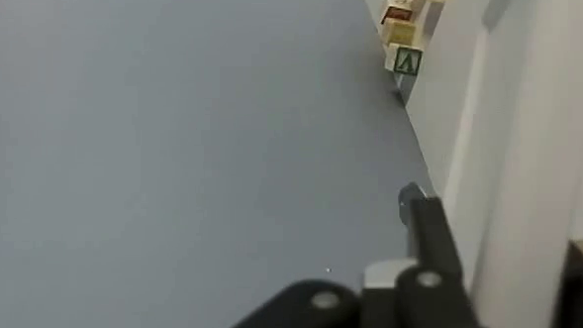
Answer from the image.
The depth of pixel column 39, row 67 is 72.5 centimetres.
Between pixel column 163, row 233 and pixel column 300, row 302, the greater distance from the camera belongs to pixel column 163, row 233.
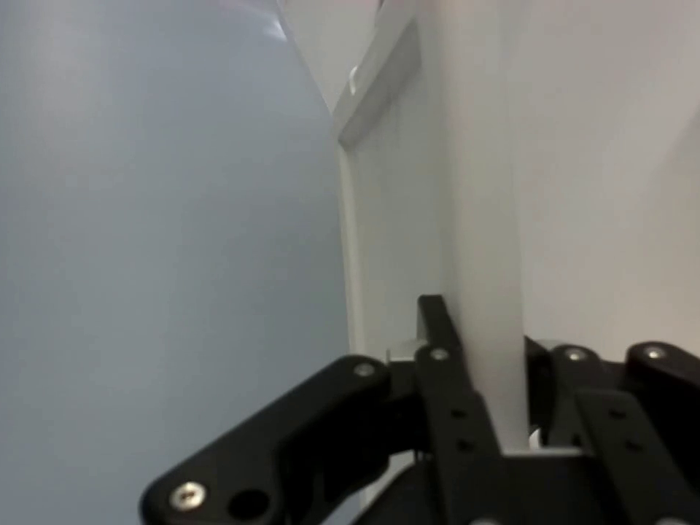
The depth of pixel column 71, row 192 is 75.6 centimetres.
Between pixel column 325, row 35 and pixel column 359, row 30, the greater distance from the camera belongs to pixel column 325, row 35.
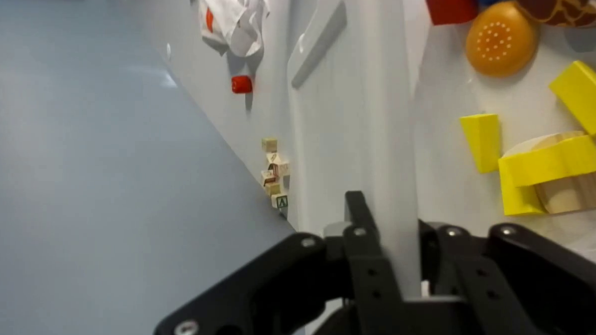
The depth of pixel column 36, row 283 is 69.4 centimetres.
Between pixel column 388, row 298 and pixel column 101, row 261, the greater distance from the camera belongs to pixel column 101, row 261.
